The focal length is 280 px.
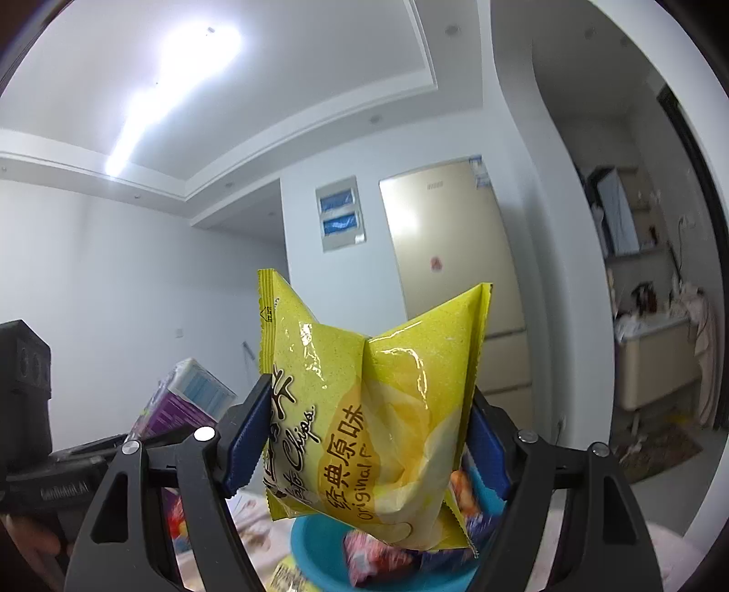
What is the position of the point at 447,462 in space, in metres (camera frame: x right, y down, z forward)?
(0.027, 0.052, 0.078)

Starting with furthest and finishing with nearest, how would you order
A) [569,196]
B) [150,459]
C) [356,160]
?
[356,160] → [569,196] → [150,459]

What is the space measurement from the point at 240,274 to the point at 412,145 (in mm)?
2441

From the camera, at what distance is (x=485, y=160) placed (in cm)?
156.2

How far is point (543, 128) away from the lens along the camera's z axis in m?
1.022

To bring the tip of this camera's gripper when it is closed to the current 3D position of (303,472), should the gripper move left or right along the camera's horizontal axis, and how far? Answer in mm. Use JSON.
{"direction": "left", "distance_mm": 22}

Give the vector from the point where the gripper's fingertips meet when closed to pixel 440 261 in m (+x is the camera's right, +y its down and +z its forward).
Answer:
(0.334, -0.224, 1.056)

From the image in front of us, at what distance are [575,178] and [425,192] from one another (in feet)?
2.618

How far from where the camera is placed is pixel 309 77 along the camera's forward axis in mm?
1331

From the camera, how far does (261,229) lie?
3275 mm

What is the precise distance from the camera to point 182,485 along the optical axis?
0.047 metres

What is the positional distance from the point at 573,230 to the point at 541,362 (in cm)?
84.9

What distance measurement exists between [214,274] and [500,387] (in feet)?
9.535

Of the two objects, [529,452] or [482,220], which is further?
[482,220]

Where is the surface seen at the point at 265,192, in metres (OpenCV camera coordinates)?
(-0.904, -1.022, 2.310)

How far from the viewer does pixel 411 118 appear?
1.677 meters

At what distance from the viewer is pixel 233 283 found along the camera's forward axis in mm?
3030

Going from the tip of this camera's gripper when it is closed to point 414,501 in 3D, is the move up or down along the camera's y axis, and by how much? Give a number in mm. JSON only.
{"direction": "down", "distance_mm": 27}

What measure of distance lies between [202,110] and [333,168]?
43.46 inches

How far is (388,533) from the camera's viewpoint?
7.3 cm

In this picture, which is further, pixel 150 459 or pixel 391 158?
pixel 391 158

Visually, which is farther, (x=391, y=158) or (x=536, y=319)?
(x=391, y=158)

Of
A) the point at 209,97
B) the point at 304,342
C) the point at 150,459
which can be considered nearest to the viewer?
the point at 150,459

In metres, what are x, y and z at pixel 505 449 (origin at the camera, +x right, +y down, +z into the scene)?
(0.039, 0.041, 0.064)

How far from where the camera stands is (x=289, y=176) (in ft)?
6.783

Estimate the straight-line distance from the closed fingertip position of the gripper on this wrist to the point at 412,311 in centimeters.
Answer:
112.7

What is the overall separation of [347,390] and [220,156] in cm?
255.5
